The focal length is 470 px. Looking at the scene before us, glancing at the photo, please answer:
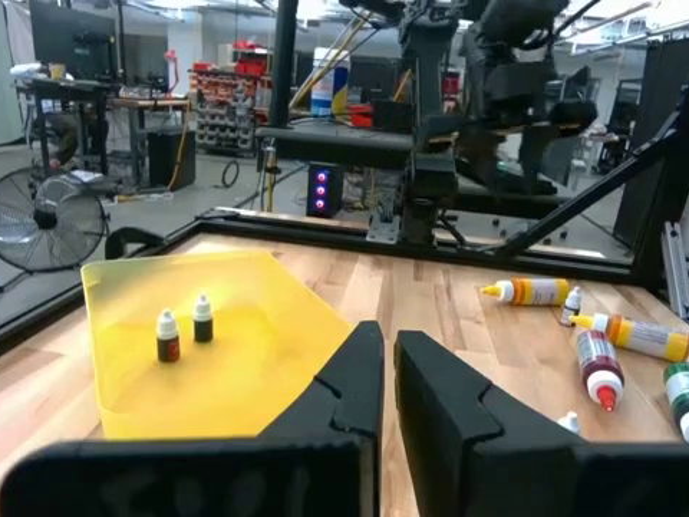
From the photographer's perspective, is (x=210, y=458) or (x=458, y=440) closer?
(x=210, y=458)

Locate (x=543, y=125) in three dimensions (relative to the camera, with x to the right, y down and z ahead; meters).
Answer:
(0.211, -0.141, 0.490)

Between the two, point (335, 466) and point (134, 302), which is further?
point (134, 302)

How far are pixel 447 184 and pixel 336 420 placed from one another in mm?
673

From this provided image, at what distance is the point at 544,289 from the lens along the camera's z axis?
0.628m

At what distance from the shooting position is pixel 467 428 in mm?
61

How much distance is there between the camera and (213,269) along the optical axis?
52.6 cm

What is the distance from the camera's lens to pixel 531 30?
0.450 meters

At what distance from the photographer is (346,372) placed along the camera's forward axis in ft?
0.257

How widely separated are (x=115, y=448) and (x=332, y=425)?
0.102 ft

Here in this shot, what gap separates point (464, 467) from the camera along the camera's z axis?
2.40 inches

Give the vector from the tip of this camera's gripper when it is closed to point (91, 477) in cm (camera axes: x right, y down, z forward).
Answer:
(-3.1, -0.4, -7.4)

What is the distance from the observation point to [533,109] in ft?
1.565

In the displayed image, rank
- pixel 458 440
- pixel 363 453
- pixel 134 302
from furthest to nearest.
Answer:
pixel 134 302, pixel 458 440, pixel 363 453

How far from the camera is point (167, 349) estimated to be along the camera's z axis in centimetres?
45.0

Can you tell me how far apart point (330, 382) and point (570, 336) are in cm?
56.5

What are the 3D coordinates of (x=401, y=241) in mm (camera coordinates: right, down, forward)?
(94, -27, 776)

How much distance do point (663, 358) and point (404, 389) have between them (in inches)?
22.38

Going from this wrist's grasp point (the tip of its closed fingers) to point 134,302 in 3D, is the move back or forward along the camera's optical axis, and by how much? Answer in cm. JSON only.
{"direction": "forward", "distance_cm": 39.1}

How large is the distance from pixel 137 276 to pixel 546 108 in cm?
46.1

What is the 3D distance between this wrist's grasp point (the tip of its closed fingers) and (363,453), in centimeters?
7.6

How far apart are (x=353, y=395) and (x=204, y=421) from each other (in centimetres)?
25.9

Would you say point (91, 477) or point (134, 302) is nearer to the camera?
point (91, 477)

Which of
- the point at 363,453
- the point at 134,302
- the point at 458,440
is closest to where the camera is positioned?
the point at 363,453

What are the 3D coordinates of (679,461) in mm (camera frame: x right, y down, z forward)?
(26, 16, 35)

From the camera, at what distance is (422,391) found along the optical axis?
7.8 cm
